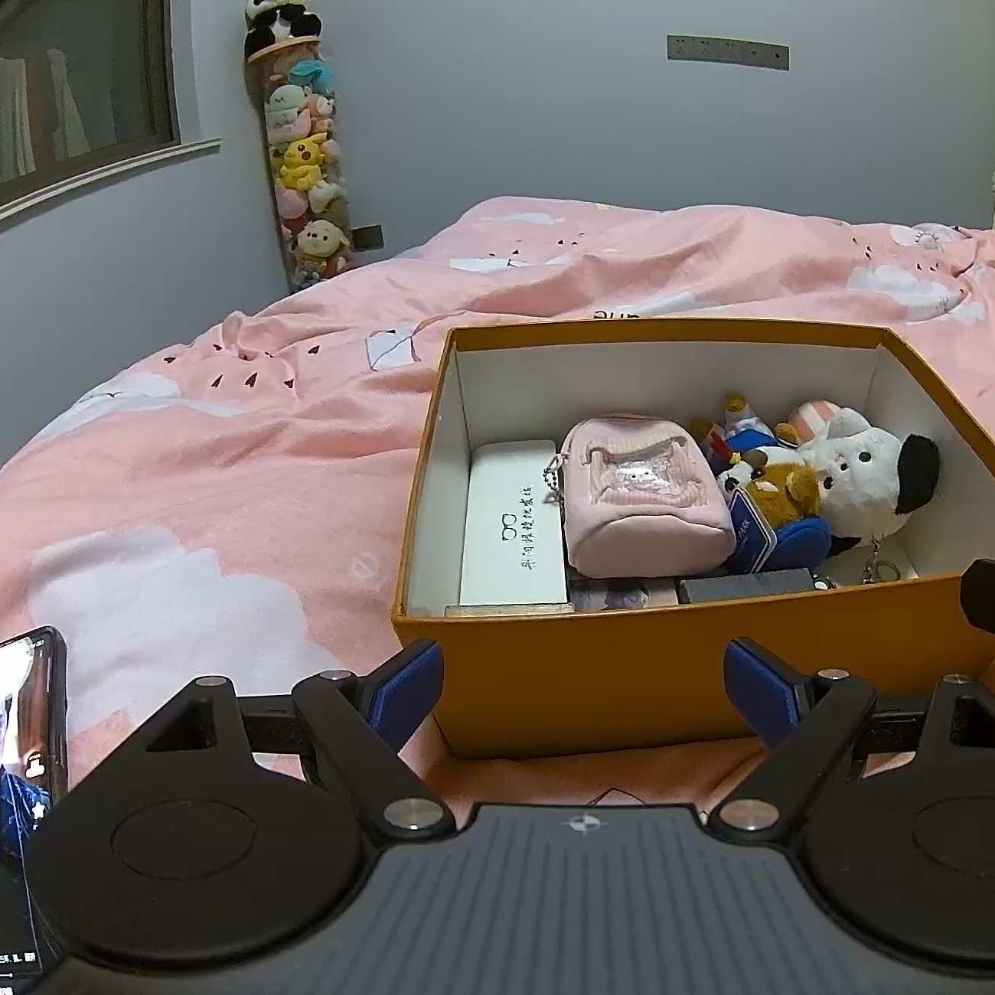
> Estimate the camera's range to the pink duvet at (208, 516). Give it in mm. Number only.
227
> Find the true width of the small pink backpack-shaped pouch. Give it in mm. Number only.
85
> How far is the small pink backpack-shaped pouch from me, looking through this camera, in mm? Number only.
287
> Give me the direct distance from the orange box at (532, 686) to the pink duvet at (208, 516). Give it in mm. Number only.
172
